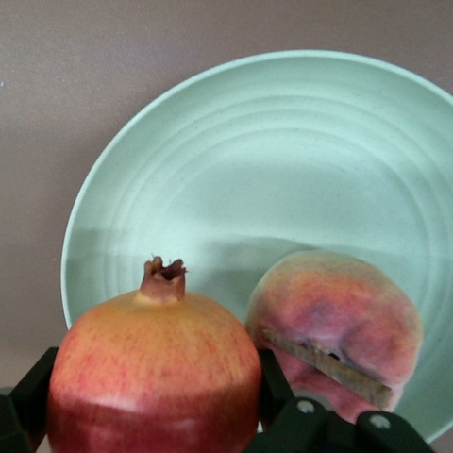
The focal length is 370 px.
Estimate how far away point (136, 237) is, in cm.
19.8
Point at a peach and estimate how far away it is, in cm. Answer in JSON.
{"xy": [336, 331], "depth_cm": 15.3}
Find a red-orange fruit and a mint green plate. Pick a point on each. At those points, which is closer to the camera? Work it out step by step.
Red-orange fruit: at (152, 377), depth ≈ 10.3 cm
Mint green plate: at (279, 170), depth ≈ 18.7 cm
Compare the depths: 10.3 < 18.7
Closer to the camera: red-orange fruit
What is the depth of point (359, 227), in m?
0.191
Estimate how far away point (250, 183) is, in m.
0.190
